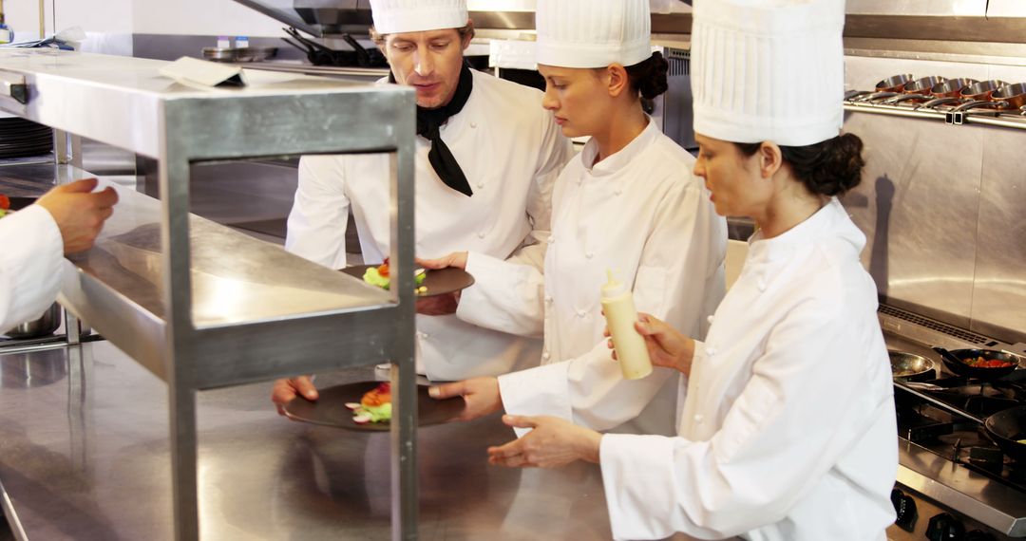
Query: how far away is the plated food @ 370,403 from the camera in this shot
(a) 12.1 m (b) 4.5 m (c) 2.7 m (d) 7.4 m
Result: c
Query: how long the plated food @ 370,403 in real life
(a) 0.4 m (b) 0.3 m
Result: b
Query: would the yellow squeeze bottle be more than 0.1 m across
(a) No (b) Yes
Result: a
Query: Work out how long the yellow squeeze bottle is.
(a) 0.4 m (b) 0.2 m
Result: b
